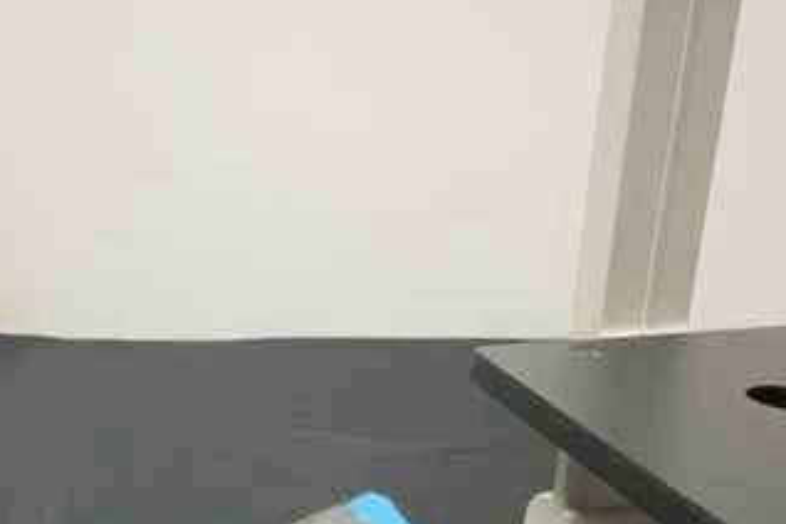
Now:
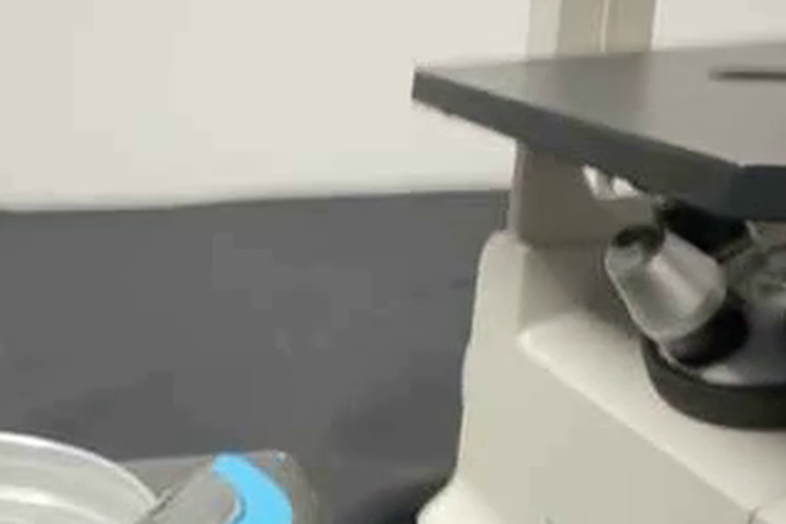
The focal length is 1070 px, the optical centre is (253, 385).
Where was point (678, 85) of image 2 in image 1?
[716, 401]
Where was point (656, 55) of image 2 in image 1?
[693, 344]
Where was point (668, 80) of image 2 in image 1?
[706, 392]
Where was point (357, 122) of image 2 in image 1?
[397, 279]
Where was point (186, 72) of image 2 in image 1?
[237, 226]
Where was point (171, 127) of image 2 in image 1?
[220, 275]
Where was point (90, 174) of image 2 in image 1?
[139, 314]
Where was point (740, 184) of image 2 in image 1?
out of view
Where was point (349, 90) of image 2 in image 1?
[392, 249]
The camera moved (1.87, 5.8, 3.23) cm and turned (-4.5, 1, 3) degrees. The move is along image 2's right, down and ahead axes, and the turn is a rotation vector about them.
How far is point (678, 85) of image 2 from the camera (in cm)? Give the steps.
In image 1: (716, 401)
Lens distortion: small
With the camera's turn undone = (716, 401) rotated by (4.5, -1, -3) degrees = (693, 293)
Shift in y = 293 - 85 = 208 px
Pixels from centre = 293 - 385 = -92 px
Depth = (focal length · move down - pixels from centre · move ahead) / shift = (1070 · 5.8 - (-92) · 3.23) / 208 = (6206 - (-297.16)) / 208 = 6503.16 / 208 = 31.3 cm
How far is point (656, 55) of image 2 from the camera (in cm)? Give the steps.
In image 1: (693, 344)
Lens distortion: small
With the camera's turn undone = (693, 344) rotated by (4.5, -1, -3) degrees = (669, 237)
Shift in y = 237 - 55 = 182 px
Pixels from centre = 237 - 385 = -148 px
Depth = (focal length · move down - pixels from centre · move ahead) / shift = (1070 · 5.8 - (-148) · 3.23) / 182 = (6206 - (-478.04)) / 182 = 6684.04 / 182 = 36.7 cm
